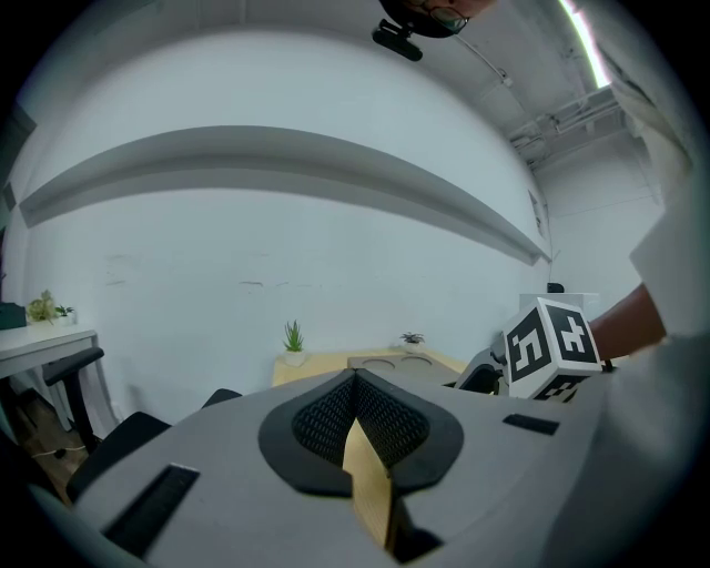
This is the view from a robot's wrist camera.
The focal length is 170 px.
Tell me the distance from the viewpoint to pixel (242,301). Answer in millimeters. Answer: 502 millimeters
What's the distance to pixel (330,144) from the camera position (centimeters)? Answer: 49.5 centimeters
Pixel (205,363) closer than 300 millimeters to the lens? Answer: no
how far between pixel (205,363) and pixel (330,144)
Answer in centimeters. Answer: 89.5 centimeters
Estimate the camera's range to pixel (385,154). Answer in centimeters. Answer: 53.9 centimeters
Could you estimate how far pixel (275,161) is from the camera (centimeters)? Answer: 54.6 centimeters
